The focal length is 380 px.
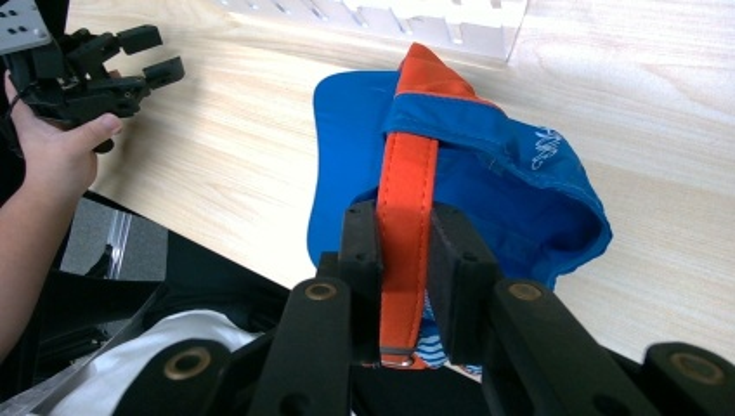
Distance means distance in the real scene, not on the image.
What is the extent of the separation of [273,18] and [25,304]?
0.409 metres

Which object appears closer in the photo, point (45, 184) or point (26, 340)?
point (45, 184)

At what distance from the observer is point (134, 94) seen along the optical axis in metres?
0.355

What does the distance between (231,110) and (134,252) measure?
120.3 cm

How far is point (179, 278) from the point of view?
51.5 cm

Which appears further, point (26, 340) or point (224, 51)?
point (26, 340)

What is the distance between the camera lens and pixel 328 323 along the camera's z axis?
6.4cm

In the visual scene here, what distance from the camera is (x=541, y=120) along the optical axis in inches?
10.94

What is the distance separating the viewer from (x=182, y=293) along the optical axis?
1.676ft

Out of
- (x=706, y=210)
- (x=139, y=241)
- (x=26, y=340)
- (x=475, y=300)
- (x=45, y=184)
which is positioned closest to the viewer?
(x=475, y=300)

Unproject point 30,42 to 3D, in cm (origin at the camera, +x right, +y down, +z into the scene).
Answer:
(-26.2, -12.9, 29.2)

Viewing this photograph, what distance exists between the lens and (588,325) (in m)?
0.269

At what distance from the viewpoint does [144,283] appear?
1.969 ft

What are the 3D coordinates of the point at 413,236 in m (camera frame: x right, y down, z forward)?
(0.013, 0.008, 0.109)

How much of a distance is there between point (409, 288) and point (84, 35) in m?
0.435

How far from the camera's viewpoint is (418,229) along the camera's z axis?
4.32 inches

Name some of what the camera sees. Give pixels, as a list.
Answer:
- blue cap (505, 165)
